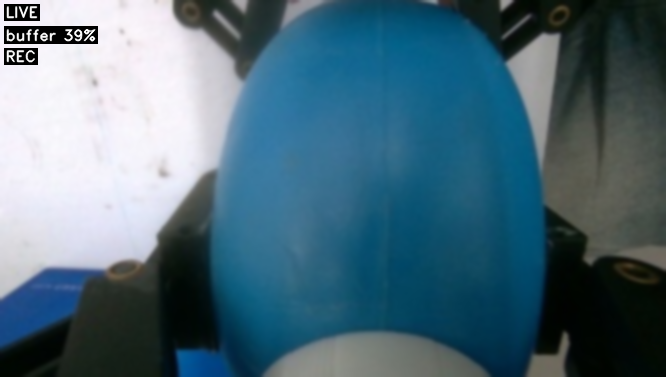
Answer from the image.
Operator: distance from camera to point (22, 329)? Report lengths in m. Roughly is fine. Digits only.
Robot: 0.26
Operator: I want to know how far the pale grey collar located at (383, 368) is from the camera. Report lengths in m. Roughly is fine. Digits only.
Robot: 0.06
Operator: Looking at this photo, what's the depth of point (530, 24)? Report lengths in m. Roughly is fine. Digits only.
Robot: 0.11
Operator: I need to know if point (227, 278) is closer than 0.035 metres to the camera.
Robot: no
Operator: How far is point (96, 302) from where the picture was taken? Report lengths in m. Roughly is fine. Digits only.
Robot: 0.06
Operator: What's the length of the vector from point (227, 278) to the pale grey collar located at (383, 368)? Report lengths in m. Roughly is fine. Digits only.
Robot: 0.03
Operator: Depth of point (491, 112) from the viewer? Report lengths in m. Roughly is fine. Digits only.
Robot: 0.07
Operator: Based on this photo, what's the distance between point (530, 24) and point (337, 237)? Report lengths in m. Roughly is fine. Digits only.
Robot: 0.09
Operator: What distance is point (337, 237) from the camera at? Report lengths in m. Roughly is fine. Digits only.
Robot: 0.06
